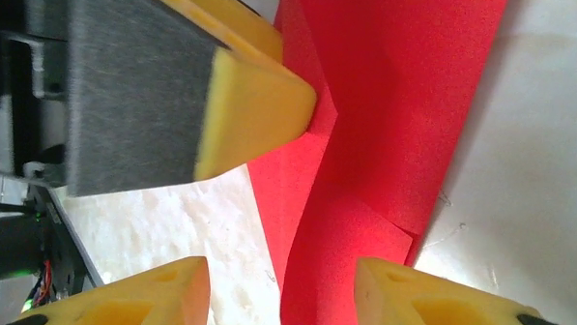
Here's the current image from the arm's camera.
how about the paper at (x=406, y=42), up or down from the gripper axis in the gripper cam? For the fingers to point right at the paper at (x=406, y=42), the wrist-cam view says move up.
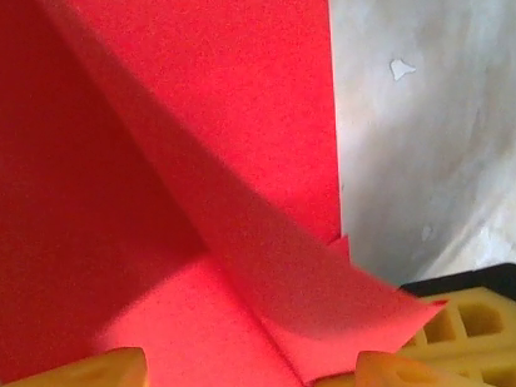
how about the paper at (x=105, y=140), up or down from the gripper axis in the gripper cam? For the fingers to point right at the paper at (x=105, y=140), the wrist-cam view says move up.
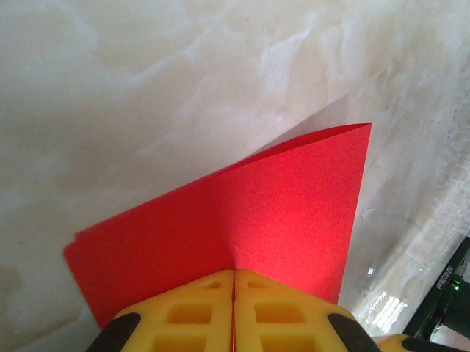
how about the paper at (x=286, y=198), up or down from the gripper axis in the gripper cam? For the fingers to point right at the paper at (x=286, y=198), the wrist-cam view says move up.
